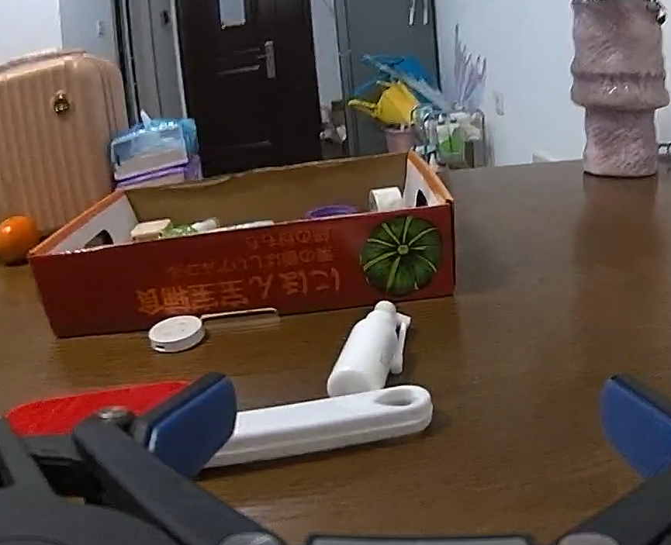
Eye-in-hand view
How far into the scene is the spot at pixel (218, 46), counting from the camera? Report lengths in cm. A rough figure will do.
464 cm
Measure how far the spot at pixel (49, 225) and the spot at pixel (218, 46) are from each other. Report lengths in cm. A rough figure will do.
440 cm
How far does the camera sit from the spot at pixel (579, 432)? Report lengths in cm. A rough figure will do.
25 cm
